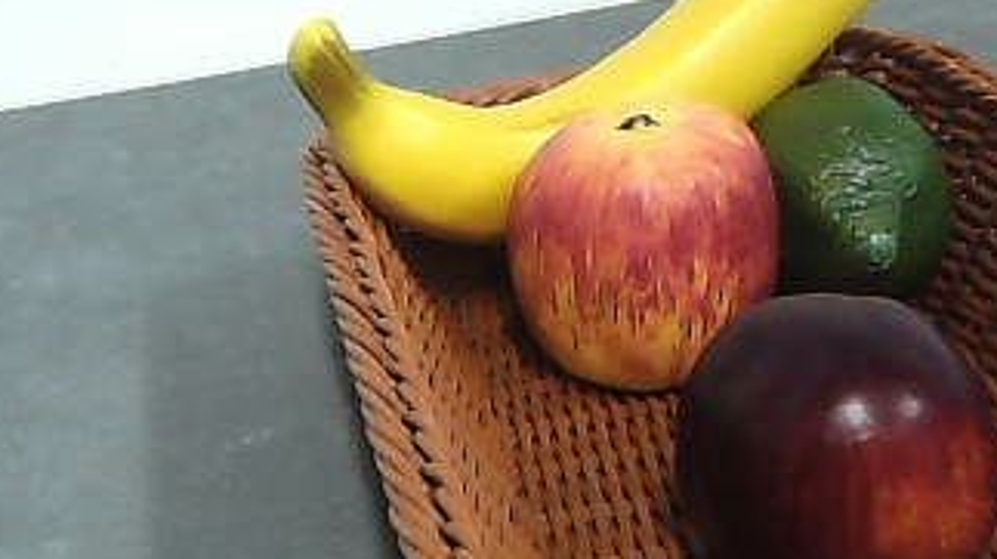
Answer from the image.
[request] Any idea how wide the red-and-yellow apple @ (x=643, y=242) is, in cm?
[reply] roughly 6.8 cm
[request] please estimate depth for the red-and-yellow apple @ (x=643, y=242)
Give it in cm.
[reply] Close to 34.3 cm.
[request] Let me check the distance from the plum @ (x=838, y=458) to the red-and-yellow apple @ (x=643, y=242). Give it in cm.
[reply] approx 9.8 cm
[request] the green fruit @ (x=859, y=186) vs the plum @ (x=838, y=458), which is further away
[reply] I'd go with the green fruit.
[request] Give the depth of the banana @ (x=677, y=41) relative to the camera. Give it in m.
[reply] It's 0.406 m away.
